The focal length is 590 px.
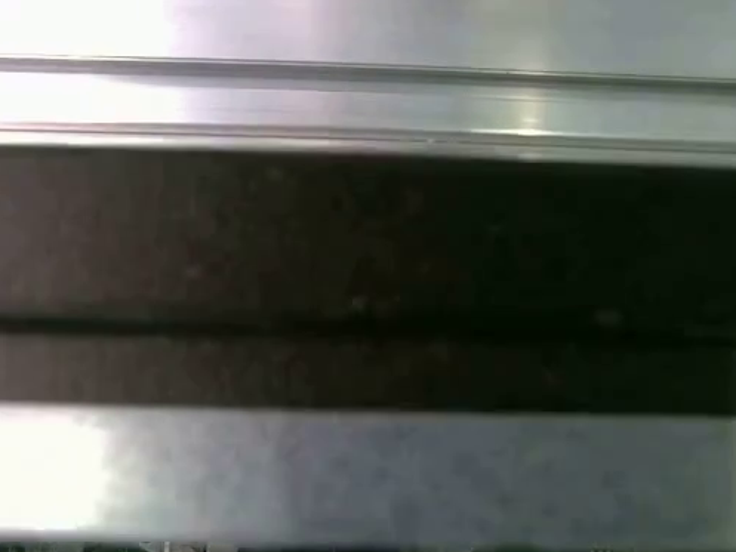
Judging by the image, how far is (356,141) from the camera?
20.4 centimetres

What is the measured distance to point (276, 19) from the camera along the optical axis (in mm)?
203

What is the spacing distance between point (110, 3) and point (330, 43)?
76 millimetres

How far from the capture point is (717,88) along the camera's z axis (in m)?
0.216

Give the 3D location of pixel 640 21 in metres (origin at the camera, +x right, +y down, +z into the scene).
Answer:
(0.094, -0.088, 0.214)

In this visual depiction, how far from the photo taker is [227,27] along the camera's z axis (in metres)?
0.202

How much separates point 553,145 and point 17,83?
18.5 centimetres

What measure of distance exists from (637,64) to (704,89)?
0.025 m

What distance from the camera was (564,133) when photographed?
21.1 cm

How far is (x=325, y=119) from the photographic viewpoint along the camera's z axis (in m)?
0.204

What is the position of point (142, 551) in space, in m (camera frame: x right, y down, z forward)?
(-0.067, 0.082, 0.164)

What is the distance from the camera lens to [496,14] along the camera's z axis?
8.28 inches

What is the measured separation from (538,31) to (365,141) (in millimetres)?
71

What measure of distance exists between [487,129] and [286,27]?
0.254 ft

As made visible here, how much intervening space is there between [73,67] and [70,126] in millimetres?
20

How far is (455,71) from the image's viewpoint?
0.678 feet

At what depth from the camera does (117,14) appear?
0.198m

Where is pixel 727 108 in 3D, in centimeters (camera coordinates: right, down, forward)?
(12.5, -5.8, 21.6)
